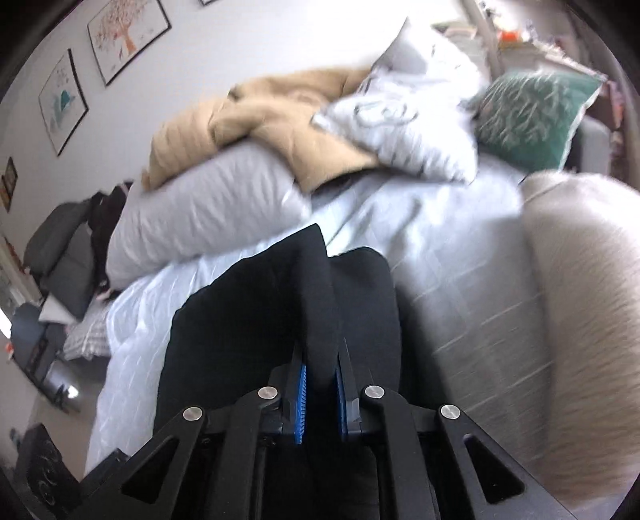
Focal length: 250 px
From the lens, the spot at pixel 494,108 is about 37.3cm away.
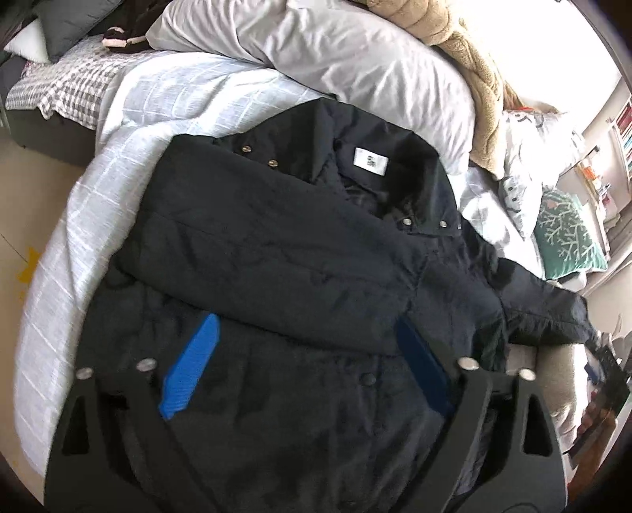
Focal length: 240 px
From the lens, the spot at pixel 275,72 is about 39.0cm away.
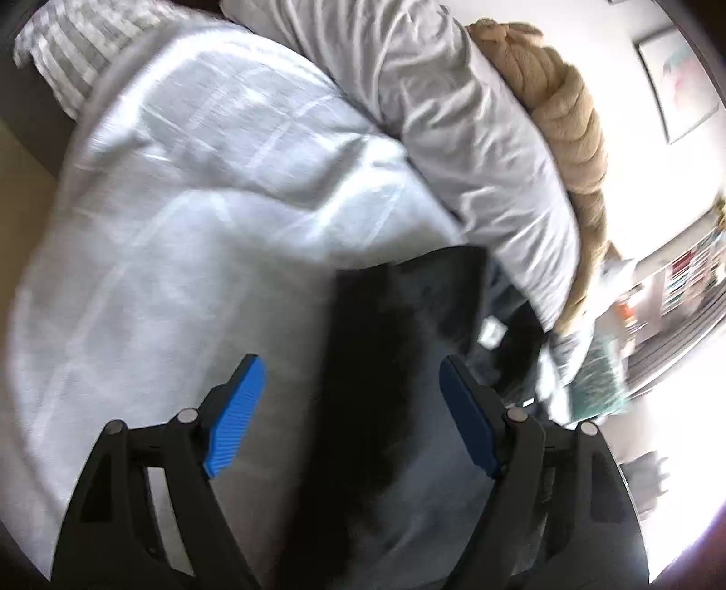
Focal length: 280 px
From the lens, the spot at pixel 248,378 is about 9.5cm away.
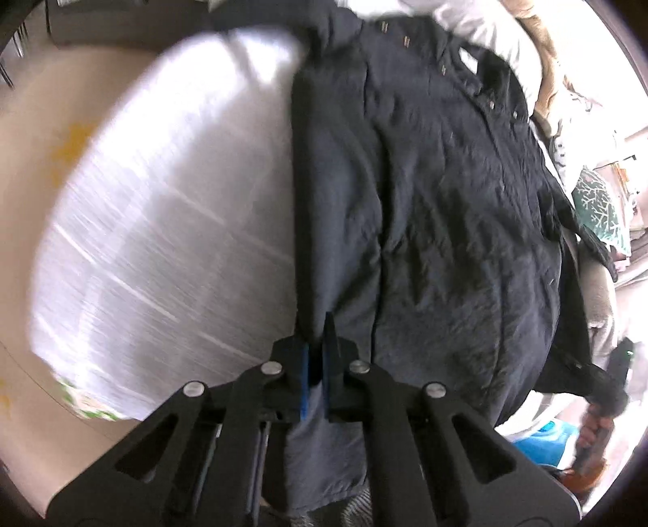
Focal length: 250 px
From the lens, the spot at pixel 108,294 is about 13.0cm away.
